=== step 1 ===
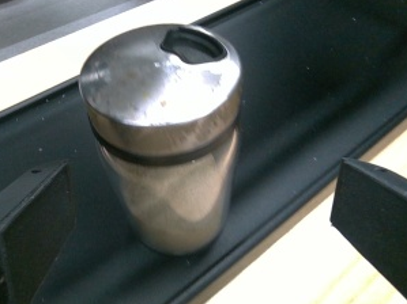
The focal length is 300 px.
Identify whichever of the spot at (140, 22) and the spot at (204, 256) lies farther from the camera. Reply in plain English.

Probably the spot at (140, 22).

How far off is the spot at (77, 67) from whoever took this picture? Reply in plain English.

Estimated at 272 mm.

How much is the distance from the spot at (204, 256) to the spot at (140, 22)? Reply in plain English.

The distance is about 264 mm.

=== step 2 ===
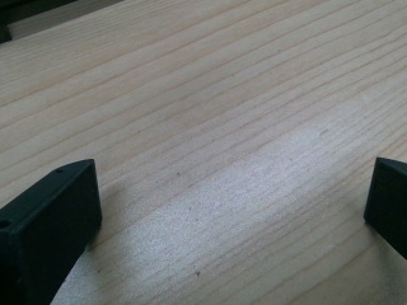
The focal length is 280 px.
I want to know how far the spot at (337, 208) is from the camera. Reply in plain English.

Its depth is about 85 mm.

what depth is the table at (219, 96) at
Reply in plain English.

Depth: 105 mm.

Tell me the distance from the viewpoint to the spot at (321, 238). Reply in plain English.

Approximately 80 mm.

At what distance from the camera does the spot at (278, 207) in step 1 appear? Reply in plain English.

Depth: 183 mm.

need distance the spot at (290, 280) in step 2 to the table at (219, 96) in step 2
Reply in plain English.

Close to 66 mm.

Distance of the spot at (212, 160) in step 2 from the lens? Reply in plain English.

Looks like 92 mm.

